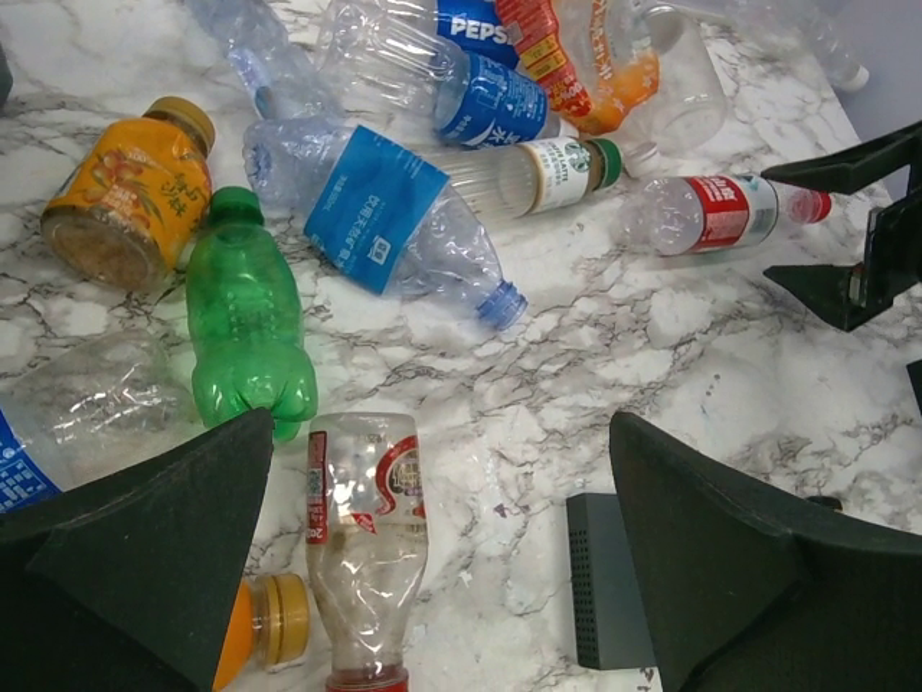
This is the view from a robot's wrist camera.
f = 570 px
Which appears later when sweeping across the photo from right to left, the white cap located at (x=853, y=85) or the green bottle located at (x=241, y=291)?
The green bottle
Suppose scene points in front of the lens get negative z values. Which object's z is the minimum of the two, the green bottle located at (x=241, y=291) or the white cap located at (x=853, y=85)?
The white cap
Counting sideways only, which of the green bottle located at (x=241, y=291) or the white cap located at (x=853, y=85) sits farther from the left side of the frame?
The white cap
Starting a slow upward pan at the bottom of the picture, which would a viewer see before the other: the orange-banded bottle located at (x=126, y=212) or the white cap located at (x=853, y=85)?
The orange-banded bottle
If the camera were focused on the white cap located at (x=853, y=85), would switching to the green bottle located at (x=241, y=291) mean focusing farther away?
No
